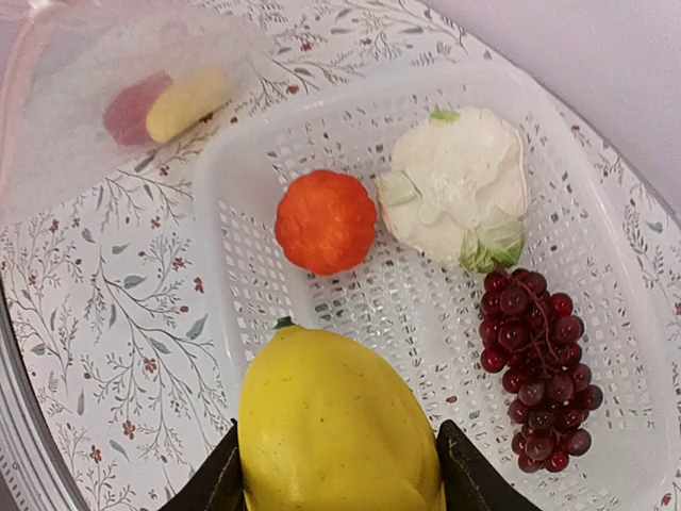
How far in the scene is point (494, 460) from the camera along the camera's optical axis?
9.80 inches

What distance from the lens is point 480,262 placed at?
0.834ft

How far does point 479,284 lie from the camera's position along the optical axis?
0.292m

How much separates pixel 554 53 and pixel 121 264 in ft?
1.737

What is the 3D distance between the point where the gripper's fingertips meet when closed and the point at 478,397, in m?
0.214

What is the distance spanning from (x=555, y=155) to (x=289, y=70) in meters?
0.307

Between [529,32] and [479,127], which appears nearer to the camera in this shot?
[479,127]

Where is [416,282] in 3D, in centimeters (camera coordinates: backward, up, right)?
(-30.0, -2.4, 6.2)

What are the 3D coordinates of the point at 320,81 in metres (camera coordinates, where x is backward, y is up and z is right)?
(-0.377, 0.193, -0.024)

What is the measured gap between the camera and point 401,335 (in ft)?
0.947

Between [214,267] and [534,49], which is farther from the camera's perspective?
[534,49]

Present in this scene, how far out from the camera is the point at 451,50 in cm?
37.4

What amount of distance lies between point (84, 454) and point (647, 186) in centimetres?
69.1

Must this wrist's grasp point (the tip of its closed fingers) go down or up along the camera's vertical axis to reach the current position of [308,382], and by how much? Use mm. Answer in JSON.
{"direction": "up", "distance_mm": 22}

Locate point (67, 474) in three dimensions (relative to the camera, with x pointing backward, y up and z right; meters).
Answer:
(-0.275, -0.250, -0.312)

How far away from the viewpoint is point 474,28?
1.259 feet

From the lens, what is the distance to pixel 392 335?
0.954 feet

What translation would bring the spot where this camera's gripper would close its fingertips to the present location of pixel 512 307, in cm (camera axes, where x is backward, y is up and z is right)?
(-13.1, 1.6, 11.3)

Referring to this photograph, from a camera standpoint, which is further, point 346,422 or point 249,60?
point 249,60

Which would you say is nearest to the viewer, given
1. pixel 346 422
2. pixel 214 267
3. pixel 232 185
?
pixel 346 422

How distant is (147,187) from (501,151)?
35.5 centimetres

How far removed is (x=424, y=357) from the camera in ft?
0.924

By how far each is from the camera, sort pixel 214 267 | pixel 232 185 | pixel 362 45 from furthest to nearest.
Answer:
pixel 362 45
pixel 232 185
pixel 214 267

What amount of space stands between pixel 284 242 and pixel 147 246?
0.176 meters

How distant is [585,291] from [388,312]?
158 millimetres

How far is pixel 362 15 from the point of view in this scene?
1.334 feet

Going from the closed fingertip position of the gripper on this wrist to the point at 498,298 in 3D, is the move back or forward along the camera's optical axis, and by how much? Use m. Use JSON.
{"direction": "forward", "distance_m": 0.149}
